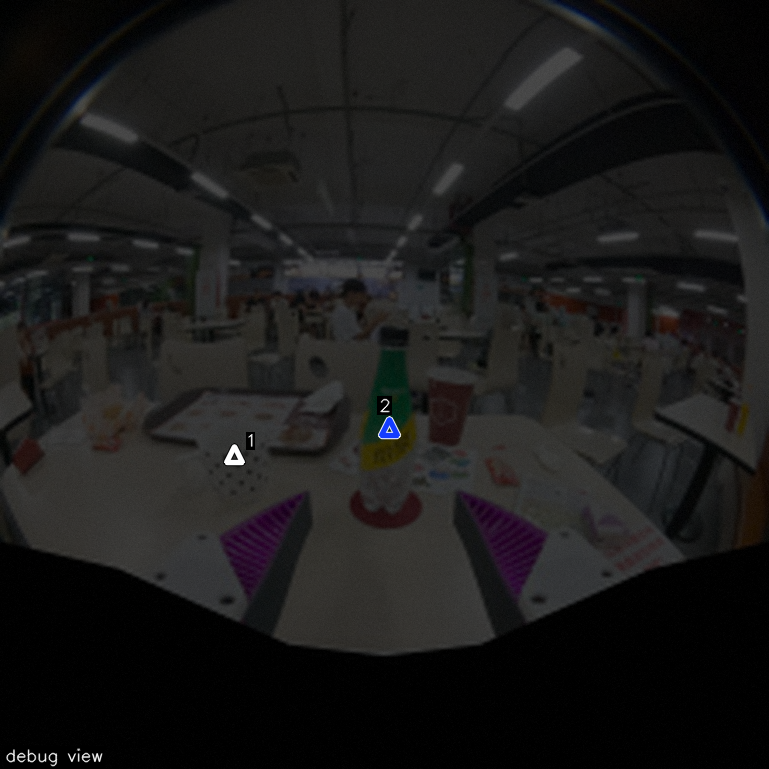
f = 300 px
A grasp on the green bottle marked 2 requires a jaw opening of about 5.1 cm.
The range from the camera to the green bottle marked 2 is 28.8 cm.
